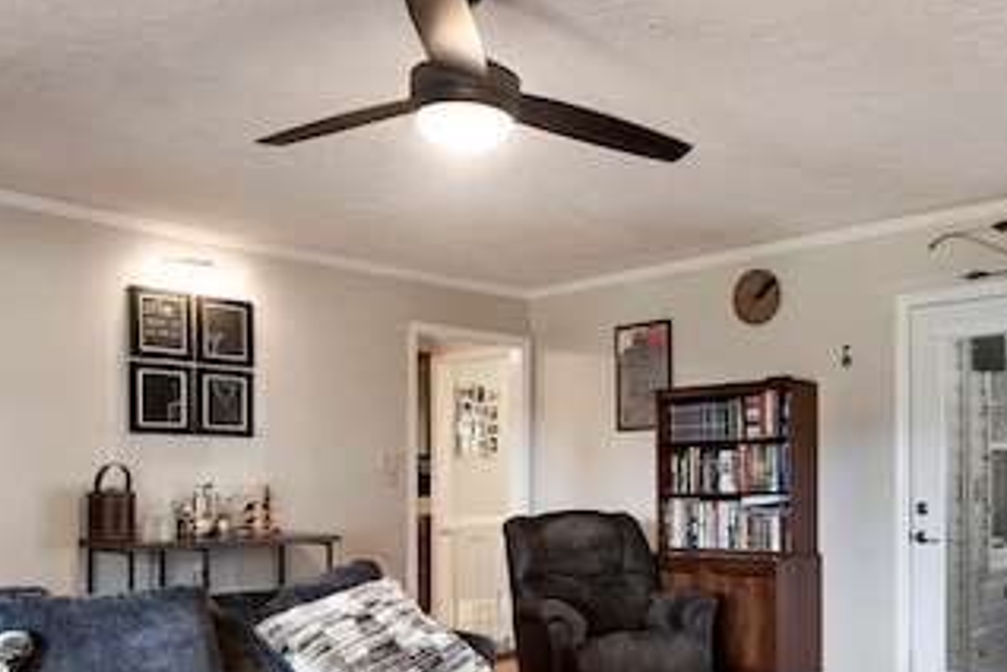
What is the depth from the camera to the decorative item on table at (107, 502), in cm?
443.8
